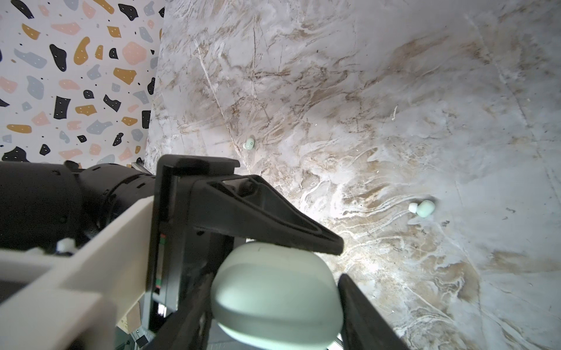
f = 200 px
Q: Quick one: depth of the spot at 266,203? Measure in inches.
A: 5.5 inches
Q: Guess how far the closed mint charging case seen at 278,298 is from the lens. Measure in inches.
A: 3.1 inches
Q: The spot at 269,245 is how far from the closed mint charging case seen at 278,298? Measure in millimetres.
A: 23 millimetres
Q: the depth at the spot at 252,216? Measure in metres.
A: 0.097 metres
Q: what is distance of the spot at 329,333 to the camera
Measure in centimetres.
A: 8.0 centimetres
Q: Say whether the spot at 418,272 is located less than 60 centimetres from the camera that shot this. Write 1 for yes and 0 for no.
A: 1
